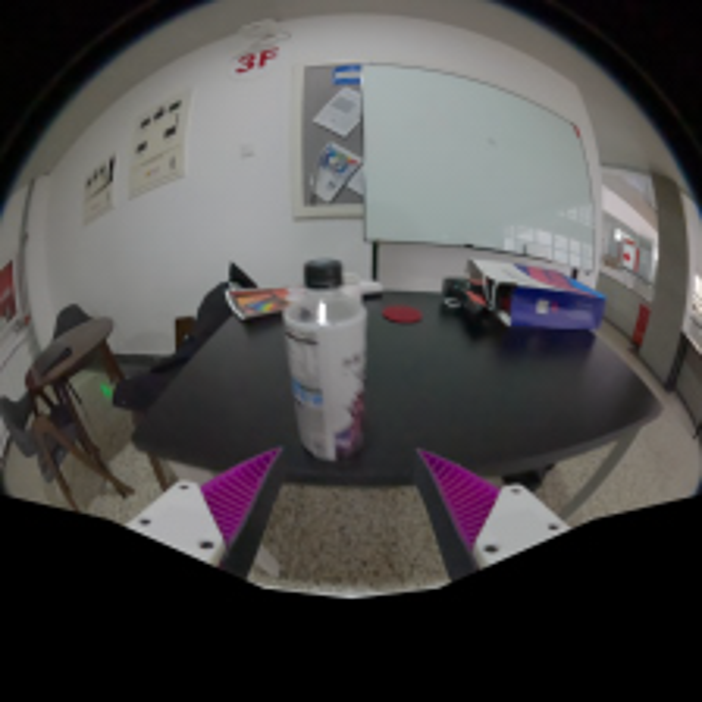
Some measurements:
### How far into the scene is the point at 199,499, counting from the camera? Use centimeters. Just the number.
8.4

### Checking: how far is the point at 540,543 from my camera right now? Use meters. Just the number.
0.053

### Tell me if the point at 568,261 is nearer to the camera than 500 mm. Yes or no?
No

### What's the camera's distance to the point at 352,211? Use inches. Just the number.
50.9

